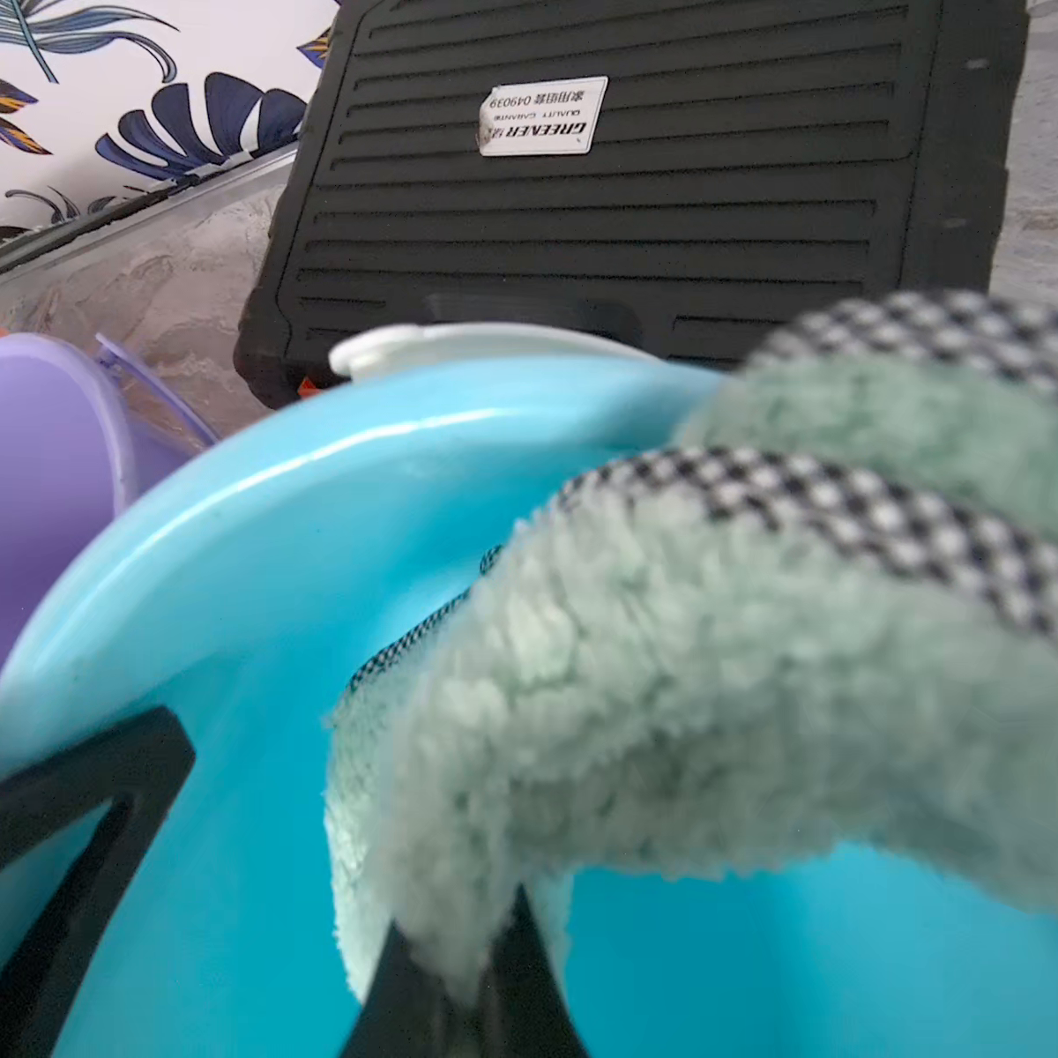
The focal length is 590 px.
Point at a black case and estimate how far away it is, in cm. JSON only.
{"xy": [788, 178], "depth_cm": 25.5}
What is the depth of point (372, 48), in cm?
36.6
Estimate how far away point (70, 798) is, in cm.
10.5
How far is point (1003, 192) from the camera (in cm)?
22.8
